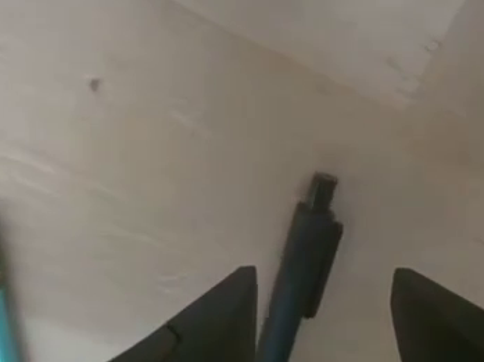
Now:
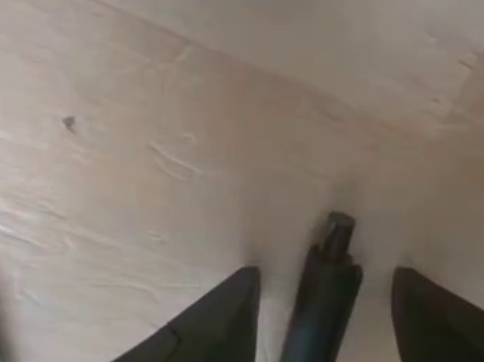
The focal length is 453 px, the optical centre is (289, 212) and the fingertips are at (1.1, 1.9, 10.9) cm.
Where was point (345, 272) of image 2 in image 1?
[328, 228]
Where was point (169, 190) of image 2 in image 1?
[178, 148]
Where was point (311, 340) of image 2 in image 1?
[294, 292]
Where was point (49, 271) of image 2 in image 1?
[61, 221]
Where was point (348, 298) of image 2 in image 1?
[329, 253]
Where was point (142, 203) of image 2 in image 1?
[152, 159]
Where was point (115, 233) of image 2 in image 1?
[125, 188]
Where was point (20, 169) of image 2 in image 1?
[45, 126]
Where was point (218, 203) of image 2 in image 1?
[219, 162]
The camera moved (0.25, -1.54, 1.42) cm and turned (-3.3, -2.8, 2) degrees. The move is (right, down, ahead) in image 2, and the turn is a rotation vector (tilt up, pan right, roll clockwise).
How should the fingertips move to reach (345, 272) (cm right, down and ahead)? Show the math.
Same point in image 1: (328, 228)
Lens distortion: small
With the camera's turn undone = (328, 228) rotated by (3.3, 2.8, -2) degrees = (350, 200)
Shift in y = 200 - 272 = -72 px
Pixels from centre = 200 - 212 = -12 px
Depth = (focal length · move down - pixels from centre · move ahead) / shift = (453 · (-1.54) - (-12) · 1.42) / (-72) = (-697.62 - (-17.04)) / (-72) = -680.58 / (-72) = 9.5 cm
Right of the camera = (x - centre x) · depth / focal length = (345 - 289) · 9.5 / 453 = 1.2 cm
Down from the camera = (y - centre y) · depth / focal length = (272 - 212) · 9.5 / 453 = 1.3 cm
From the fingertips = (right, down, depth) - fingertips = (1.2, 1.3, 9.5) - (1.1, 1.9, 10.9) = (0.1, -0.6, -1.4) cm
If I closed now, would that point be between the fingertips? maybe
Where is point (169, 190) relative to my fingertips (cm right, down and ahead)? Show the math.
Same point in image 1: (178, 148)
Lens distortion: small
With the camera's turn undone = (178, 148) rotated by (3.3, 2.8, -2) degrees = (198, 126)
Shift in y = 126 - 190 = -64 px
Pixels from centre = 126 - 212 = -86 px
Depth = (focal length · move down - pixels from centre · move ahead) / shift = (453 · (-1.54) - (-86) · 1.42) / (-64) = (-697.62 - (-122.12)) / (-64) = -575.5 / (-64) = 9.0 cm
Right of the camera = (x - centre x) · depth / focal length = (169 - 289) · 9.0 / 453 = -2.4 cm
Down from the camera = (y - centre y) · depth / focal length = (190 - 212) · 9.0 / 453 = -0.4 cm
From the fingertips = (right, down, depth) - fingertips = (-2.4, -0.4, 9.0) - (1.1, 1.9, 10.9) = (-3.5, -2.3, -1.9) cm
If I closed now, would that point be between the fingertips? no
